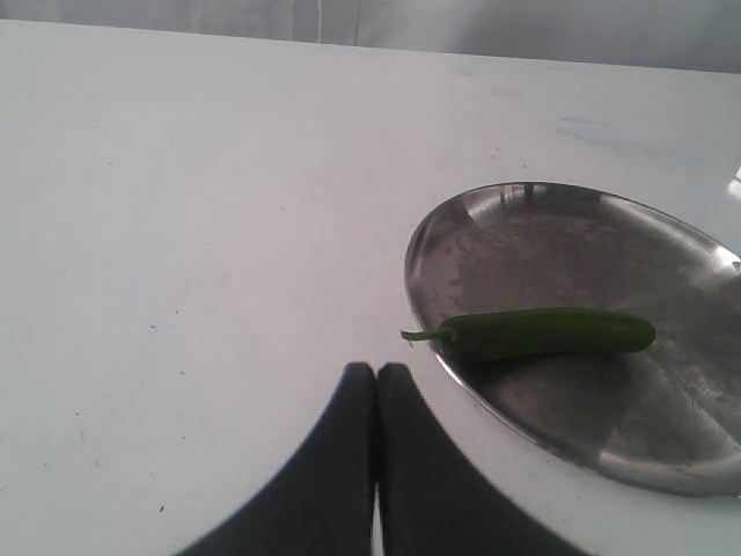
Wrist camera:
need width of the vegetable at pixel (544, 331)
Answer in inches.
roughly 1.0 inches

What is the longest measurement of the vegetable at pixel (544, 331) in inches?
roughly 4.9 inches

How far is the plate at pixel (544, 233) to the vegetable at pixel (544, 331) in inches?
roughly 5.2 inches

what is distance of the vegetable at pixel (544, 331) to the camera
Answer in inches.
roughly 11.9 inches

